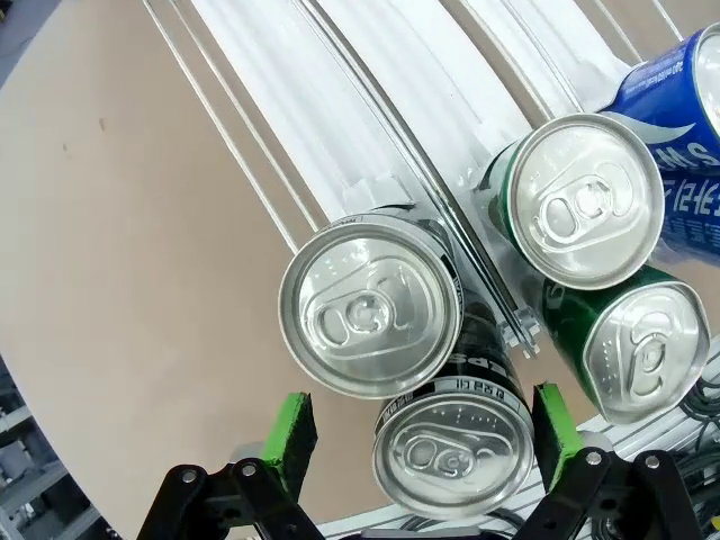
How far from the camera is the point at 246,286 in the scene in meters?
0.286

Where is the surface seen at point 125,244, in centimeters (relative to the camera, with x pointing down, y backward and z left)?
(-2.5, -30.3, 19.6)

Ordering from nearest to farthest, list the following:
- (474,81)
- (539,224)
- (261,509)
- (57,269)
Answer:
(261,509), (539,224), (474,81), (57,269)

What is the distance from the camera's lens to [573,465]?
8.7 cm

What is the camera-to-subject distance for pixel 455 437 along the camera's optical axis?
118 mm

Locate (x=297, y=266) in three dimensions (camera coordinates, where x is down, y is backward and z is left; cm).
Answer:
(-0.3, -11.9, 1.8)

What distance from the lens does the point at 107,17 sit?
0.873ft

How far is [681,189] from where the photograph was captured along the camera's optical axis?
0.143 m

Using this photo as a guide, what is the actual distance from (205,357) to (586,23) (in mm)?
369

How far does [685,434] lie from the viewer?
0.376m

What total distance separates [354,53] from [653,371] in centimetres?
23.3

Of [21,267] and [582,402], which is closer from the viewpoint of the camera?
[582,402]

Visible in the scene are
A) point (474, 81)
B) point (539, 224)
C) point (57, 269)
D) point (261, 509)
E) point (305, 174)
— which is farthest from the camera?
point (57, 269)

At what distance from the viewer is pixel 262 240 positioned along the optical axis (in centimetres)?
27.6

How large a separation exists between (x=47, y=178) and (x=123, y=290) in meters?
0.150

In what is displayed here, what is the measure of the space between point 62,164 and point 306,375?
0.301m

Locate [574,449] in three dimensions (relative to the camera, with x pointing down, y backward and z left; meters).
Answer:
(0.048, -0.094, -0.059)

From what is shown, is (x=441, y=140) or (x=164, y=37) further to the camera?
(x=164, y=37)

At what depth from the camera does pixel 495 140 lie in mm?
224

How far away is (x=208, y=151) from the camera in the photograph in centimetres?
27.1

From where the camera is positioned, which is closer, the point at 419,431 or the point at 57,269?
the point at 419,431

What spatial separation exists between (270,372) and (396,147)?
18.5 cm
